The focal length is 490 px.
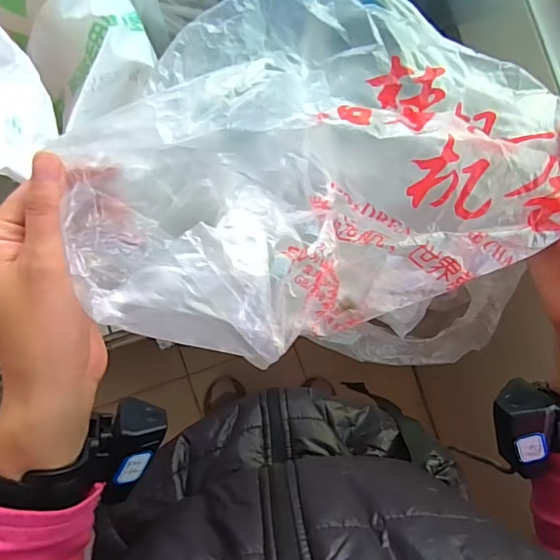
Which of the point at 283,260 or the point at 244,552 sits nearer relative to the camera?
the point at 283,260

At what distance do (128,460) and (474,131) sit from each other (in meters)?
0.273

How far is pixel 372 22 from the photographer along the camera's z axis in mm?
236

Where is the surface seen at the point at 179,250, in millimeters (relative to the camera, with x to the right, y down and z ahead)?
(-40, -11, 206)

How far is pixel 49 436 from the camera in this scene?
10.33 inches

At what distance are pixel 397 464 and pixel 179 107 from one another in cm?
24.2

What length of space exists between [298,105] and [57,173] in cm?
12.8

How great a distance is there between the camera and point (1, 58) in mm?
416

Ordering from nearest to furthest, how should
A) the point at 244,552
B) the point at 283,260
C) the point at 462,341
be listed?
1. the point at 283,260
2. the point at 244,552
3. the point at 462,341

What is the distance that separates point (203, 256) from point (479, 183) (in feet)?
0.427

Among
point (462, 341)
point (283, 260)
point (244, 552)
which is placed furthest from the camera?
point (462, 341)

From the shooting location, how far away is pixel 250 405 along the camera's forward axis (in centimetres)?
45.2

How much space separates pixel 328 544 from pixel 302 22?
0.255 metres

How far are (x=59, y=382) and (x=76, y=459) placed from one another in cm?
6.1

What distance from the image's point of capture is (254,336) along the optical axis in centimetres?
20.4

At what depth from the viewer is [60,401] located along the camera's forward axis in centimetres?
25.9

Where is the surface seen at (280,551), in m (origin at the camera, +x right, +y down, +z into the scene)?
(0.001, 0.134, 0.235)

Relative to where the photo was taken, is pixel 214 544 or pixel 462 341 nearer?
pixel 214 544

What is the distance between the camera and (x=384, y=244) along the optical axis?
0.222m

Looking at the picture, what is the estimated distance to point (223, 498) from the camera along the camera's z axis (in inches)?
11.34

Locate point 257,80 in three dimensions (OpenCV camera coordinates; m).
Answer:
(-0.009, -0.093, 0.243)

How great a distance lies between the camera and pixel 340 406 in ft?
1.519
